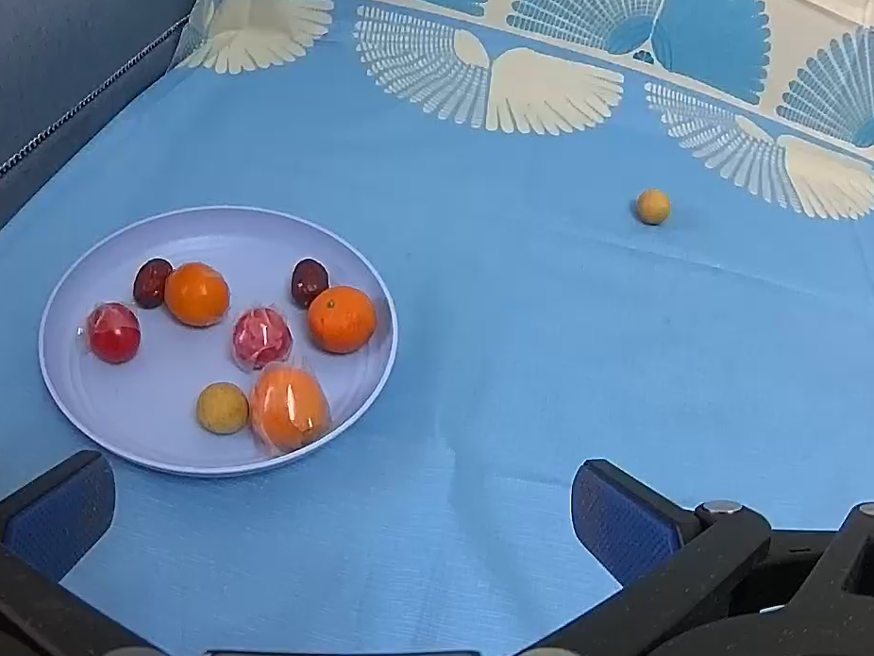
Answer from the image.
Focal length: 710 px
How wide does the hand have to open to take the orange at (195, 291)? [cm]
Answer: 3.8cm
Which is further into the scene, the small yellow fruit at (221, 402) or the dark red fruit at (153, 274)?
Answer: the dark red fruit
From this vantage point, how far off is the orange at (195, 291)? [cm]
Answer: 39.8cm
